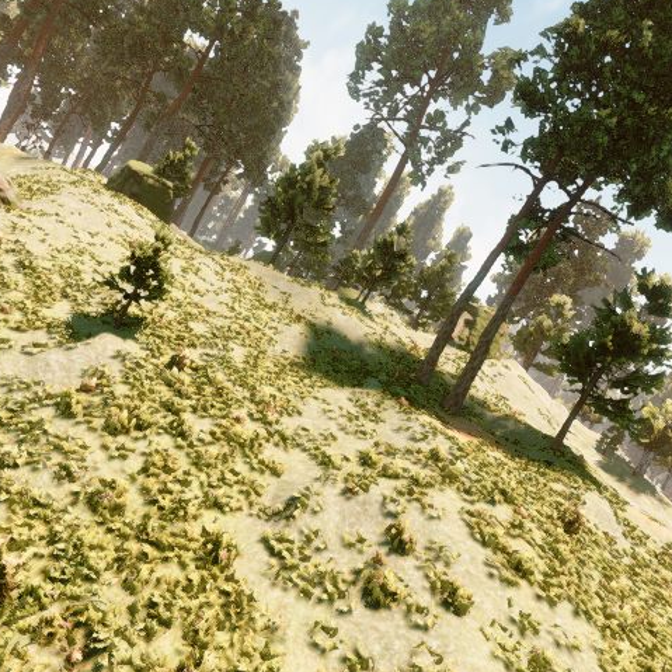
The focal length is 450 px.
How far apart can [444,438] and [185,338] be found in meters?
9.74

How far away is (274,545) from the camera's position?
9.35 metres

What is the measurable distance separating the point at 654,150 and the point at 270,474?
1921 centimetres

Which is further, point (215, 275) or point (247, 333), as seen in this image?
point (215, 275)

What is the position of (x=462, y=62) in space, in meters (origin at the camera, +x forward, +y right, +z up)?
(56.97, 15.97, 34.54)

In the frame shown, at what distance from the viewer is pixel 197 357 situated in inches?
625

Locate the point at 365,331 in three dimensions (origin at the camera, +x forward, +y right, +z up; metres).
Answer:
(25.54, 1.68, 0.22)

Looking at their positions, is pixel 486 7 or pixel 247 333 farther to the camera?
pixel 486 7

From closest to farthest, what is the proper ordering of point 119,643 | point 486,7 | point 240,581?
point 119,643 < point 240,581 < point 486,7

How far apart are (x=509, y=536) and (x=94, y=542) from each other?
927 cm

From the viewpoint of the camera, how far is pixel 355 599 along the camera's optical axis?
863 cm

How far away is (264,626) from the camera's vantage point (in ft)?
25.7

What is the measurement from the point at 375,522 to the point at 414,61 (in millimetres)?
64655

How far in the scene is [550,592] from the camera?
31.5 feet

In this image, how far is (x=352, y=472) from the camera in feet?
38.7

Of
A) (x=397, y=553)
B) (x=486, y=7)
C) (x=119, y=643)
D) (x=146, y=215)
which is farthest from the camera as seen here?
(x=486, y=7)

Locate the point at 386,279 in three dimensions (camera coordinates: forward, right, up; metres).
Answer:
(29.92, 3.37, 3.72)

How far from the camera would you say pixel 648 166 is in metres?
17.9

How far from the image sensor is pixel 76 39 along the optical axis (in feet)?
178

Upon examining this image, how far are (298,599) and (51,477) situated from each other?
19.1ft

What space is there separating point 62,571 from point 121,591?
44.1 inches

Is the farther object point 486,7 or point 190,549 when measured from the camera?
point 486,7

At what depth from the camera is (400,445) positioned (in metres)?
13.9
